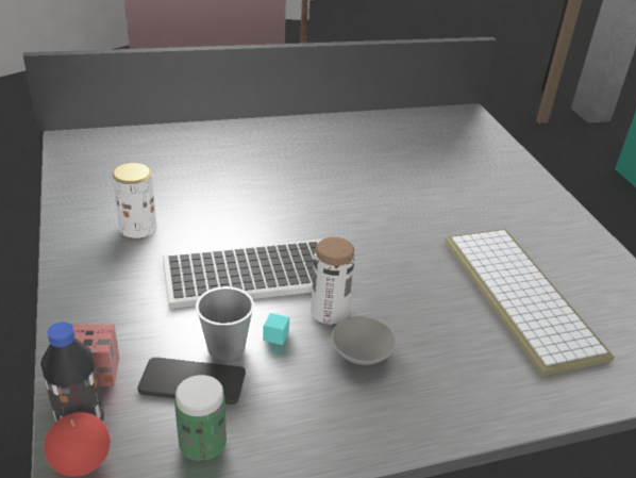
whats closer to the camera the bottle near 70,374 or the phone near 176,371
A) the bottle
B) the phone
A

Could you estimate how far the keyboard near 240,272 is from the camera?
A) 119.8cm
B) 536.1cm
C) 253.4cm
A

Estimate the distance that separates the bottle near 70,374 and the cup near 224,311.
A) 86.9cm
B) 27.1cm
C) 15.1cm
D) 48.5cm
B

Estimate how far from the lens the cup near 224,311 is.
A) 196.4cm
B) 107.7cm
B

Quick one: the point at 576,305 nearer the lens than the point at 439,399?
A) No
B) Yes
A

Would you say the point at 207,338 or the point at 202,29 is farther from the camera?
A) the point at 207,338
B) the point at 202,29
B

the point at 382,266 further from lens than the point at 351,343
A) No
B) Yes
B

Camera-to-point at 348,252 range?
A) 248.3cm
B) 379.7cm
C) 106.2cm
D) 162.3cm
C

